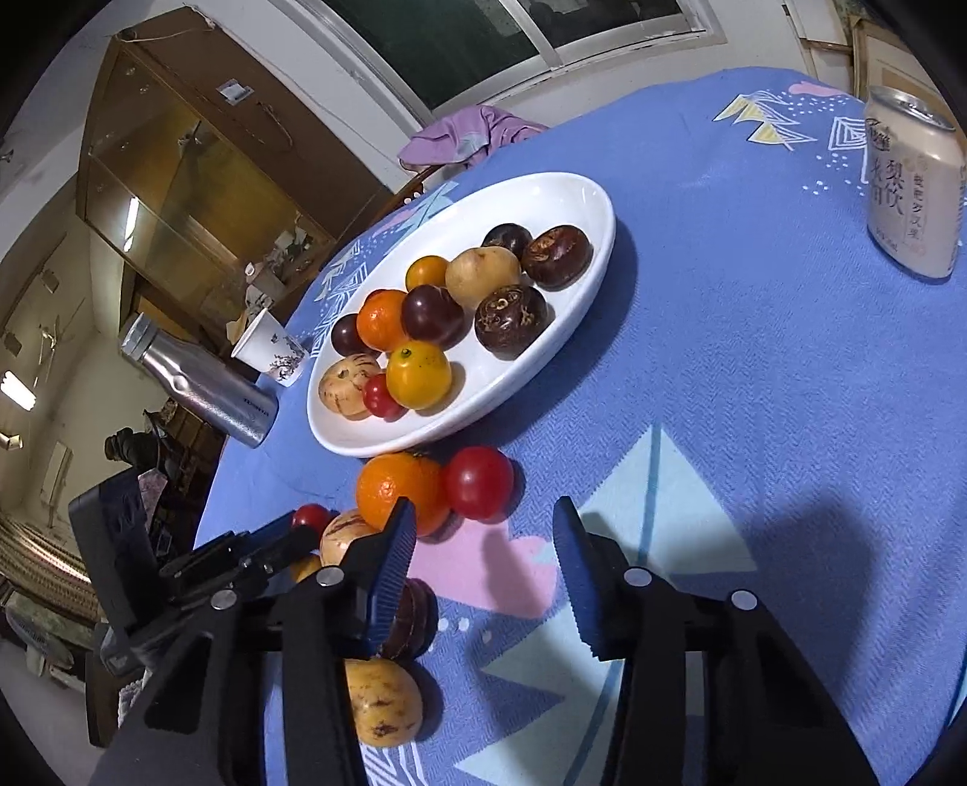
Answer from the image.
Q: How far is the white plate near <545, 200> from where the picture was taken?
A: approximately 0.245 m
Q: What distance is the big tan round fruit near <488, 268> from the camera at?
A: approximately 0.196 m
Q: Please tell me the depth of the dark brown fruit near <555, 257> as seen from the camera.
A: approximately 0.188 m
